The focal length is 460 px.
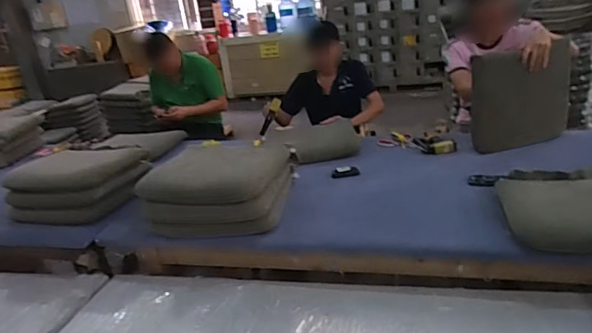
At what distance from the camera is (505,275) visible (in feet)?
4.21

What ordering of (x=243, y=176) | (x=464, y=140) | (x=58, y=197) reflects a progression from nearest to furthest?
(x=243, y=176) → (x=58, y=197) → (x=464, y=140)

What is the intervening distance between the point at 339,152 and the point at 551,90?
872mm

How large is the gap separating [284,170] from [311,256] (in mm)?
327

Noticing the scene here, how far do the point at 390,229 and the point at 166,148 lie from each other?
4.238 feet

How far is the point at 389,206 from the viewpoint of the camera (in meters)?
1.61

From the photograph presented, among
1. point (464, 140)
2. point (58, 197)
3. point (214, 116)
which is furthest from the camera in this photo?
point (214, 116)

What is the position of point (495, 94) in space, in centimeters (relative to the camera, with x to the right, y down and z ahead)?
(78.8, -28.3, 182.5)

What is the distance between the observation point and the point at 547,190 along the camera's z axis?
4.385 feet

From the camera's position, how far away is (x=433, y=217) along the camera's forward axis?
4.931ft

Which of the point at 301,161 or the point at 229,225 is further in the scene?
the point at 301,161

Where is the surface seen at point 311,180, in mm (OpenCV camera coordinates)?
(60, 57, 1835)

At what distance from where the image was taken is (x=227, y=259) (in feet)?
5.21

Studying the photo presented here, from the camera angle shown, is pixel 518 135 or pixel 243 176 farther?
pixel 518 135

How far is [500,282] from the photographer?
128.3 centimetres

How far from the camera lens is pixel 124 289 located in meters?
1.53

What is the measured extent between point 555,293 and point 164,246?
1.22 metres

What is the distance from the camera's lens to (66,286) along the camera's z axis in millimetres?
1593

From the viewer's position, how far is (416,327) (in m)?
1.20

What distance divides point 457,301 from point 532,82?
1.00 m

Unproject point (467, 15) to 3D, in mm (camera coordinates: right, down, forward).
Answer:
(811, -712, 2173)

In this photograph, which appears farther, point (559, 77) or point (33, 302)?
point (559, 77)
